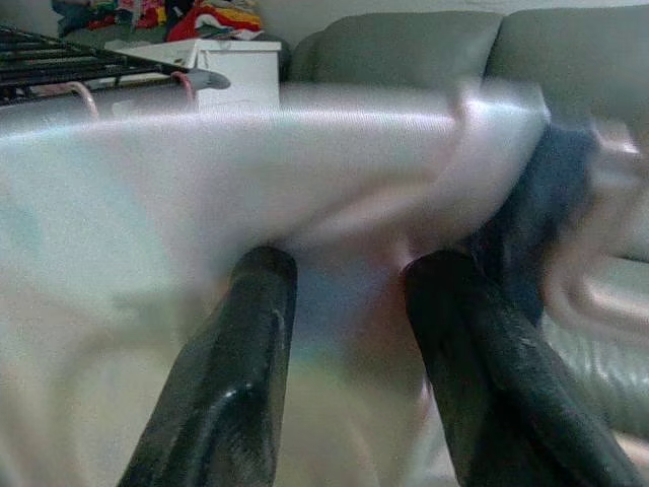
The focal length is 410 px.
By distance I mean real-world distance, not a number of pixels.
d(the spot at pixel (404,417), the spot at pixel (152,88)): 61.4 centimetres
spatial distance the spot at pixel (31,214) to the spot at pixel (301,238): 6.3 centimetres
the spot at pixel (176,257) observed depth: 9.9 centimetres
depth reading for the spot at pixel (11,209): 9.3 centimetres
